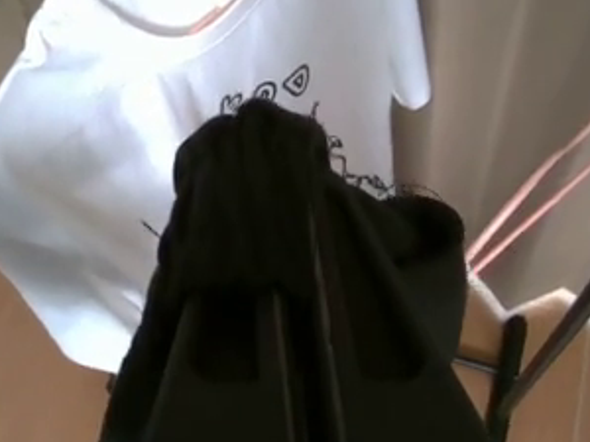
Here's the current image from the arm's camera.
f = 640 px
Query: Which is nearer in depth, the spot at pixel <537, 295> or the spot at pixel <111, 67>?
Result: spot at pixel <111, 67>
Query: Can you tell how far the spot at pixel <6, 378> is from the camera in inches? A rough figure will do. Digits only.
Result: 54
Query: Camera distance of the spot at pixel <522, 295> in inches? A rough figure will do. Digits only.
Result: 49
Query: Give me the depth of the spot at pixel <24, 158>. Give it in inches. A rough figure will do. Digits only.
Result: 18
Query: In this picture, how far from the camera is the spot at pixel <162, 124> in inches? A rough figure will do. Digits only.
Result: 20
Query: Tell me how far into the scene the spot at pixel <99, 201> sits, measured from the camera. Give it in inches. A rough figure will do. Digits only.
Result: 21
